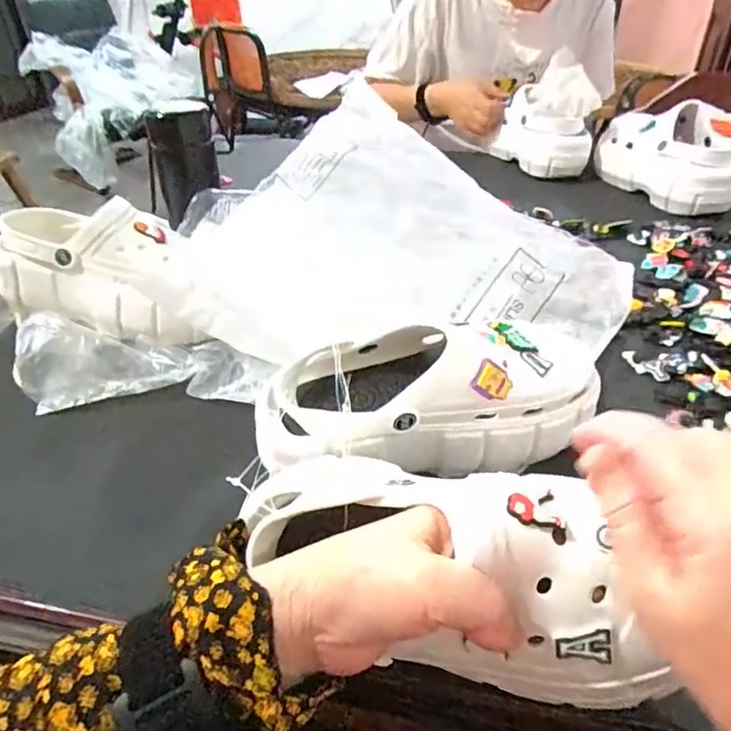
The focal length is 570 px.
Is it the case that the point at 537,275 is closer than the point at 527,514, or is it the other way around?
the point at 527,514

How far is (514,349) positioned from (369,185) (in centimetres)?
25.2

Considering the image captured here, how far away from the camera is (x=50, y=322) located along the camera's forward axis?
19.50 inches

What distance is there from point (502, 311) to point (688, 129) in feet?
2.003

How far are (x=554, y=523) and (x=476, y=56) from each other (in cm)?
112.6

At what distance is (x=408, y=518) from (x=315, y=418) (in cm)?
13.8

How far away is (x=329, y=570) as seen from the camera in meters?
0.233

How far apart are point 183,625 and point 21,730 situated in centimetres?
6.7

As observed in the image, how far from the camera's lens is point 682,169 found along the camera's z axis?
809 millimetres

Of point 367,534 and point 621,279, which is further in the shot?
point 621,279

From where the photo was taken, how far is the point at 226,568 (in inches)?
9.68

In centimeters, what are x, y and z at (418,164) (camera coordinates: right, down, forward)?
(5.5, -20.7, 58.6)

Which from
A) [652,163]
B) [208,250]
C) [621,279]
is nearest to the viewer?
[208,250]

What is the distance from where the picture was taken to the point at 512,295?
53.3 cm

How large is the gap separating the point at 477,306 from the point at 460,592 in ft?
1.108

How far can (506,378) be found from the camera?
37.8cm

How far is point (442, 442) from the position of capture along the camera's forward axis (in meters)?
0.399

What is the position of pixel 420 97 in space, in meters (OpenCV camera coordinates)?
(0.105, -0.513, 1.091)

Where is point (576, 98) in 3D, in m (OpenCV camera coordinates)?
(0.337, -0.426, 0.908)

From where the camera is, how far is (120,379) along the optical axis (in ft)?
1.717

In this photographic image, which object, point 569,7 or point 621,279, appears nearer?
point 621,279

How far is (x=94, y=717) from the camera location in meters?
0.218

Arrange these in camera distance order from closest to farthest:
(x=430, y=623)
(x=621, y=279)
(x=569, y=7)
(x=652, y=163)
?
1. (x=430, y=623)
2. (x=621, y=279)
3. (x=652, y=163)
4. (x=569, y=7)
